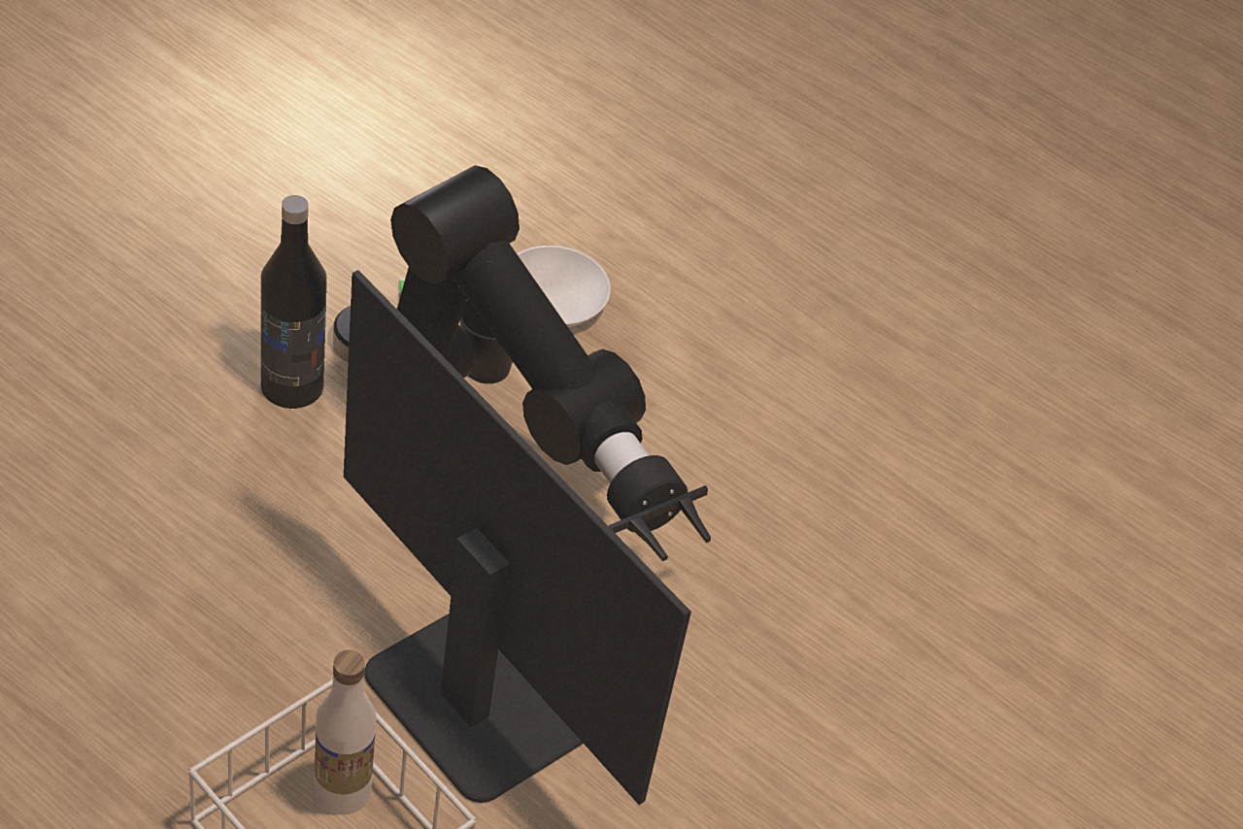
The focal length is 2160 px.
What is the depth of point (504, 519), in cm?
211.3
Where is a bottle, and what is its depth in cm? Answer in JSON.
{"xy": [293, 315], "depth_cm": 249.4}
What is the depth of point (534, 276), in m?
2.806
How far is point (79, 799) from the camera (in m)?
2.221
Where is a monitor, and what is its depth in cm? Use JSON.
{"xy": [501, 580], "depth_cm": 215.1}
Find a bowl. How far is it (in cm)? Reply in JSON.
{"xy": [568, 281], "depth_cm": 281.0}
